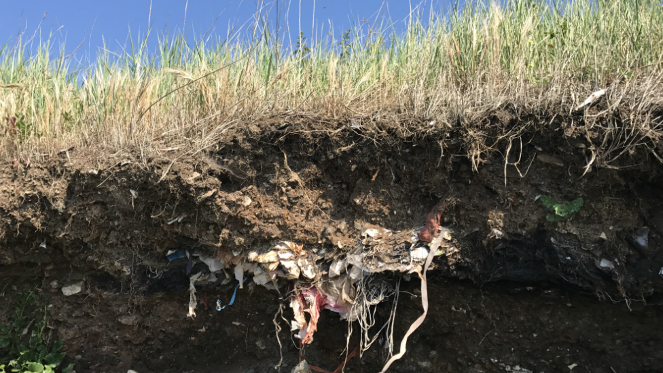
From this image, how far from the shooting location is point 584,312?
2074 mm

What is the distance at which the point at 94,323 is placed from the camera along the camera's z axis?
2.68 meters

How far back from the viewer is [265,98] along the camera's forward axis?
2.38 m

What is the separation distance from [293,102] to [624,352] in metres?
2.17

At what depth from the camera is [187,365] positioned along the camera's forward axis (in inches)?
105

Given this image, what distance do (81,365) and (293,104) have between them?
2.20m

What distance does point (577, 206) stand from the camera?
1911 millimetres

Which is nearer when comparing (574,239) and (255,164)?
(574,239)

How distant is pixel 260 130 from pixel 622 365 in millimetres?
2216

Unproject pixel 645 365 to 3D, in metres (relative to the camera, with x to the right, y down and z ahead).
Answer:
(1.55, 0.89, 2.04)

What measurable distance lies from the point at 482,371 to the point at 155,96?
2.55 meters

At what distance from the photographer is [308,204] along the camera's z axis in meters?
2.33

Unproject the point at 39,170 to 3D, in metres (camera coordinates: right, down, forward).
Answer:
(-1.70, -0.10, 2.41)

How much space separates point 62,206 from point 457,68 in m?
2.39

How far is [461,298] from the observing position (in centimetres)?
222

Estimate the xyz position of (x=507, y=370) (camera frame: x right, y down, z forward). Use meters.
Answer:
(0.94, 0.99, 2.22)

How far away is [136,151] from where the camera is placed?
227cm

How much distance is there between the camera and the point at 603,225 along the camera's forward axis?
190 cm

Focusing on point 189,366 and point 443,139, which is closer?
point 443,139

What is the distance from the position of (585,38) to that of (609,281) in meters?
1.23
